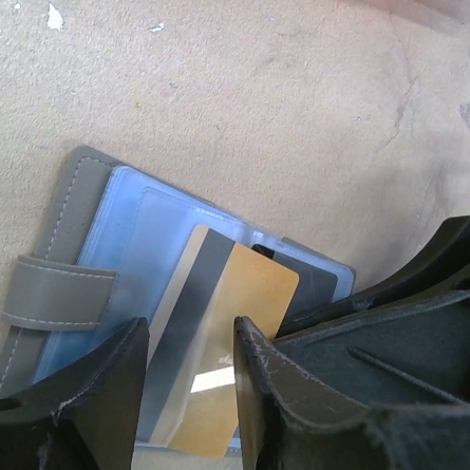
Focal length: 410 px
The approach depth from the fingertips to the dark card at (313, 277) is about 0.042 m.
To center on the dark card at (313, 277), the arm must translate right.
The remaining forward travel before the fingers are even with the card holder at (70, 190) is 0.027 m.
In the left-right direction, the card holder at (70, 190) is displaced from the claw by 0.039 m to the left.
